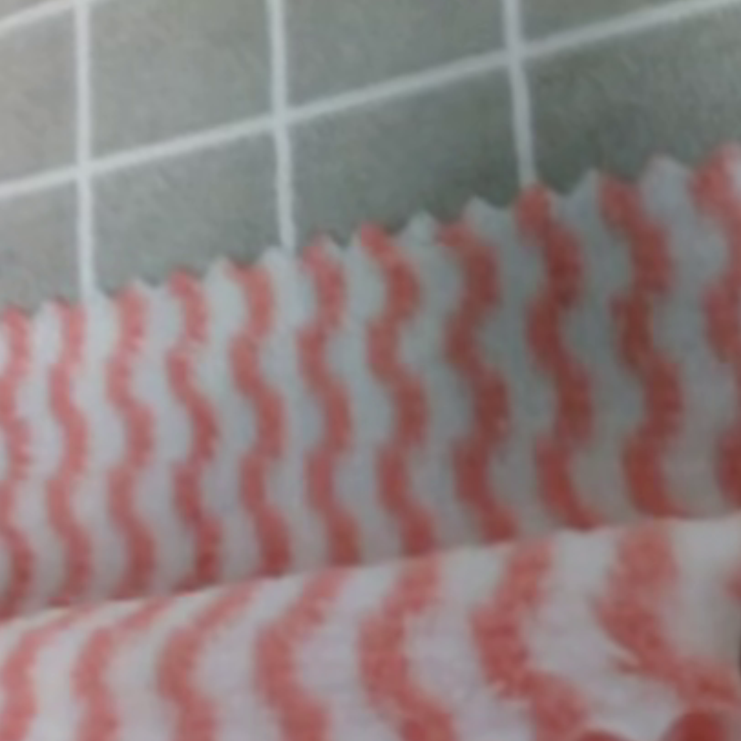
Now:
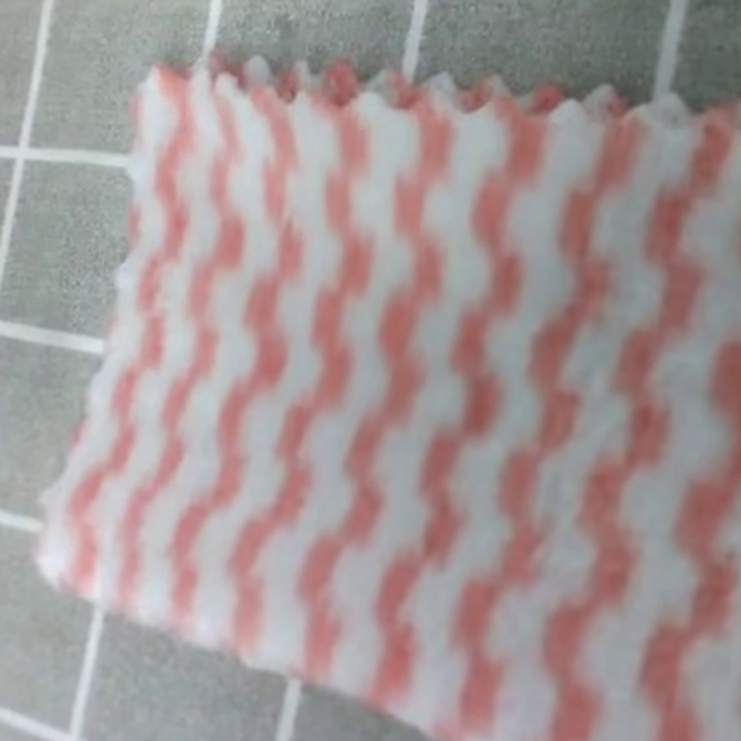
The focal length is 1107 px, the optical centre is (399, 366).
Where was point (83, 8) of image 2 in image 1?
out of view
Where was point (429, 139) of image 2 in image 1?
[111, 307]
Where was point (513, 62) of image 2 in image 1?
[168, 227]
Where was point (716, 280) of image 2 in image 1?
[360, 367]
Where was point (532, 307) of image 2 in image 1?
[223, 430]
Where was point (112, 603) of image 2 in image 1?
out of view
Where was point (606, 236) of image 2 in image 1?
[269, 353]
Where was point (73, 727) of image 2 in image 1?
out of view
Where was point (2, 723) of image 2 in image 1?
out of view
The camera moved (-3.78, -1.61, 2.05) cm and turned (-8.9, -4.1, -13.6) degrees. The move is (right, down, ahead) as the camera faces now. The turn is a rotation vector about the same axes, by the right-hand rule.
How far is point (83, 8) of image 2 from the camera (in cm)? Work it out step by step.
In image 1: out of view, so can't triangulate
Depth by eye ~ 24.2 cm
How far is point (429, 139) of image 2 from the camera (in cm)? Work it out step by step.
In image 1: (111, 307)
Lens distortion: small
With the camera's turn undone = (111, 307) rotated by (8.9, 4.1, 13.6) degrees = (230, 77)
Parallax in x = 230 - 429 = -199 px
Pixels from centre = 230 - 399 = -169 px
Depth = (focal length * move right - pixels from centre * move ahead) / parallax = (1107 * (-3.78) - (-169) * 2.05) / (-199) = (-4184.46 - (-346.45)) / (-199) = -3838.01 / (-199) = 19.3 cm
